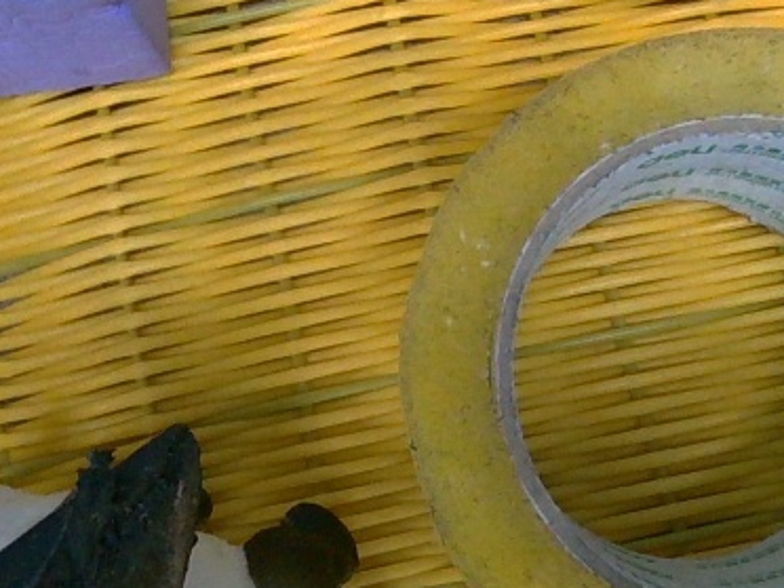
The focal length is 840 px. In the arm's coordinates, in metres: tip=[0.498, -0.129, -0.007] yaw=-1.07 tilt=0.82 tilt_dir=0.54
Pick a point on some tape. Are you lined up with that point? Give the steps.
Tape: at (464, 420)
Where the gripper would land if it went straight down: (537, 480)
Offset right in the picture ≈ -0.011 m
Offset up in the picture ≈ 0.008 m
Picture right, in the arm's axes = (cos(yaw), sin(yaw)) = (cos(-1.07), sin(-1.07)) = (0.480, -0.877)
Picture up, in the arm's axes = (-sin(yaw), cos(yaw)) = (0.877, 0.480)
Move = offset right × picture right + offset up × picture up = -0.011 × (0.480, -0.877) + 0.008 × (0.877, 0.480) = (0.002, 0.013) m
Target = tip + move = (0.498, -0.129) + (0.002, 0.013) = (0.500, -0.116) m
Distance to move = √(0.002² + 0.013²) = 0.013 m
Lined up (within 0.02 m)? 0.013 < 0.02, so yes
